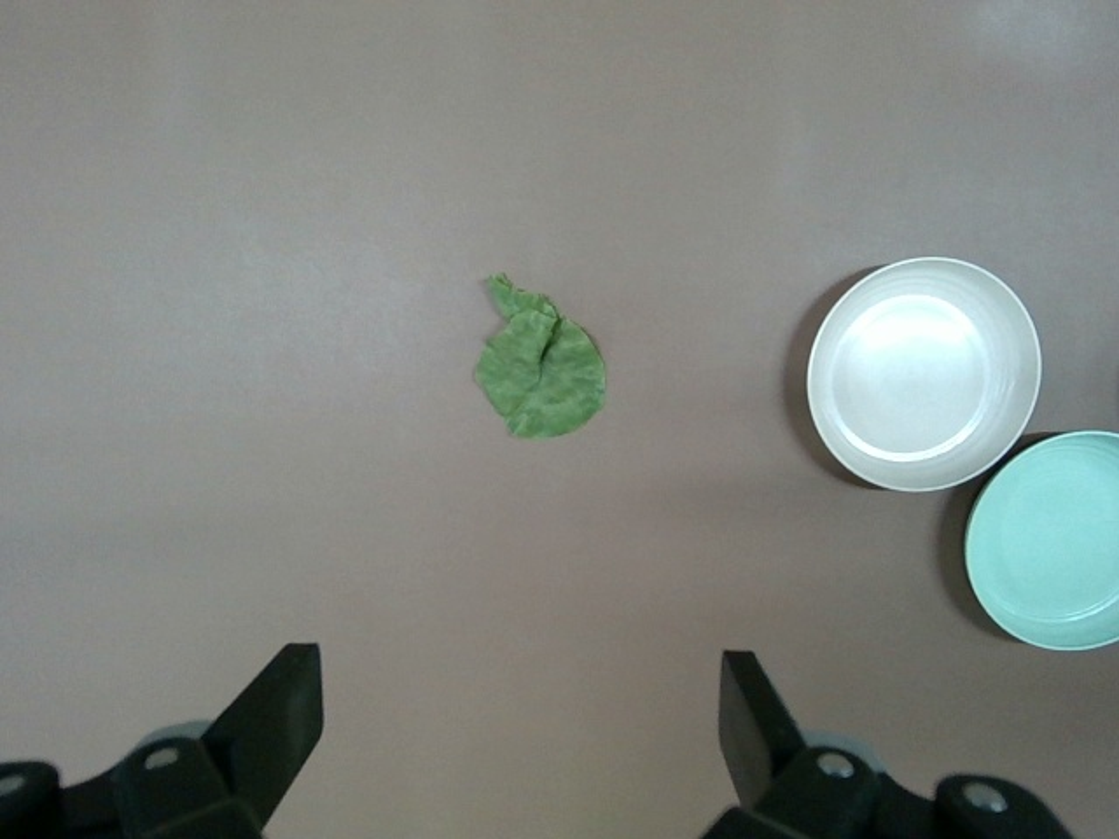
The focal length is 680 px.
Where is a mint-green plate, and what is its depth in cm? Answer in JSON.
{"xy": [1042, 525], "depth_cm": 60.1}
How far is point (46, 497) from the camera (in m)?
0.602
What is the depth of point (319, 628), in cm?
61.8
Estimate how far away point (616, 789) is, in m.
0.638
